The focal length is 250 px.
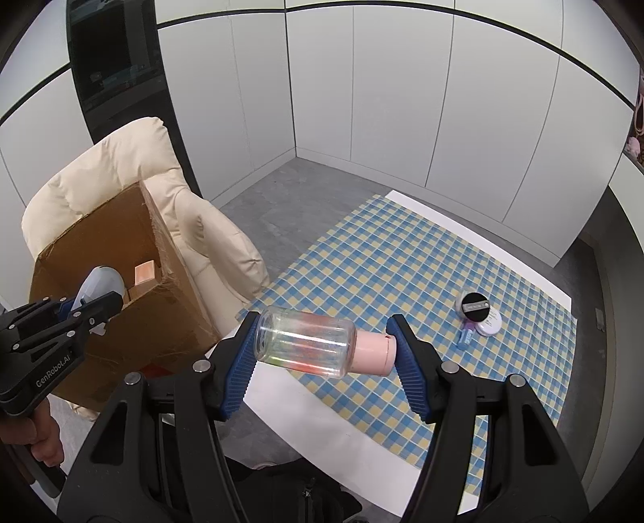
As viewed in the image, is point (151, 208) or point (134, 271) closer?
point (151, 208)

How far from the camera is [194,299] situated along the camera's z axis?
297 mm

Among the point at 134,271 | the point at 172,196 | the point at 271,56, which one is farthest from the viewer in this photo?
the point at 271,56

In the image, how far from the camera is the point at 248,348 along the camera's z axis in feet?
0.296

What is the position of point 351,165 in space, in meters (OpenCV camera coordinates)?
(0.172, -0.522, 1.420)

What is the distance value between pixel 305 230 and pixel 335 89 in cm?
78.3

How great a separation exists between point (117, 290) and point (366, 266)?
37.6 cm

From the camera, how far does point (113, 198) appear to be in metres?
0.322

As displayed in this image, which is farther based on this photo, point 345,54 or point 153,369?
point 345,54

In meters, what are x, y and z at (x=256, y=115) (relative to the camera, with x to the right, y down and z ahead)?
(-0.363, -0.754, 1.179)

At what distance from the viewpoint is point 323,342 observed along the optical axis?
0.316 ft

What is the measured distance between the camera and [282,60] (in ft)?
3.565

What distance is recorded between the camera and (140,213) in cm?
38.0

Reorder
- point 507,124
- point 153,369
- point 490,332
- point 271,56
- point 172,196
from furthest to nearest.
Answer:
point 271,56, point 507,124, point 172,196, point 490,332, point 153,369

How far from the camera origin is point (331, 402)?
0.286m

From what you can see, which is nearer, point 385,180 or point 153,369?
point 153,369

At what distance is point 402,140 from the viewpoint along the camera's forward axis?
1121 millimetres

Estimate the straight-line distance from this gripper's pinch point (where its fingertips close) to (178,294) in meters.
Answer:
0.195

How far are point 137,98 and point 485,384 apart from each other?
1140 mm

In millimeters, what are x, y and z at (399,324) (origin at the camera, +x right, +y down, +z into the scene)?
(34, 32, 104)

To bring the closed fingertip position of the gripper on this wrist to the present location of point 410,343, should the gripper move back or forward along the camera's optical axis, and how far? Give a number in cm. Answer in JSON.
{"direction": "back", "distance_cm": 4.0}

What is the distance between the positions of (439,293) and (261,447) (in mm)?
669

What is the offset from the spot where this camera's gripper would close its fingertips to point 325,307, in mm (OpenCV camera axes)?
(2, 49, 255)

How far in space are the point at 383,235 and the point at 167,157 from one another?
0.543 metres

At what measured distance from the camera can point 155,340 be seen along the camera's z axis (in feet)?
0.800

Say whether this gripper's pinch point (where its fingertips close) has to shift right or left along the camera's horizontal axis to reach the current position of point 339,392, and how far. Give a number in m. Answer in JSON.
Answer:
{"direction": "right", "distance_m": 0.022}

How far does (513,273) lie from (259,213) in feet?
3.738
